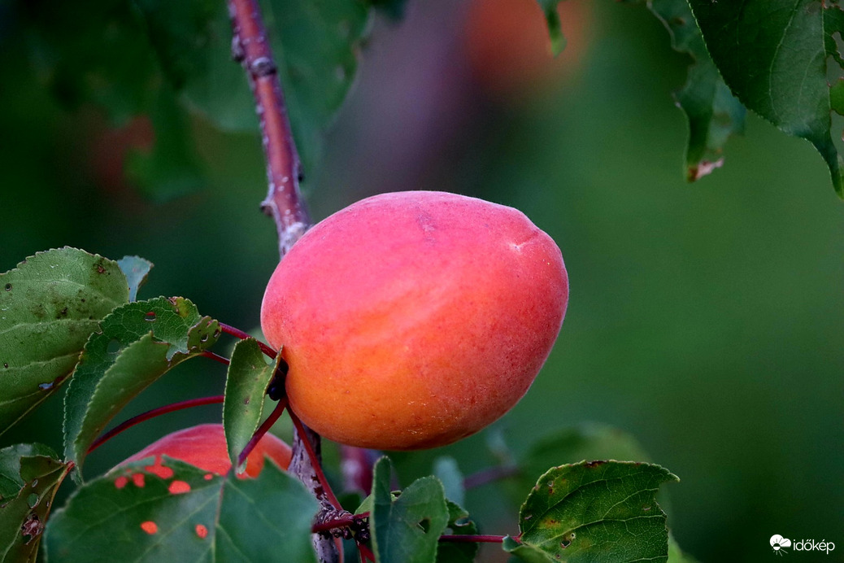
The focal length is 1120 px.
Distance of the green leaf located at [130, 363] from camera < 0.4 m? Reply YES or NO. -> YES.
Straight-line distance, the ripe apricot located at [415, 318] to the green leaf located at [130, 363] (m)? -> 0.047
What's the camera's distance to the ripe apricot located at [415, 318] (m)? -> 0.187
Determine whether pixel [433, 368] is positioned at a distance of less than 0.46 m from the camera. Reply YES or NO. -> YES.
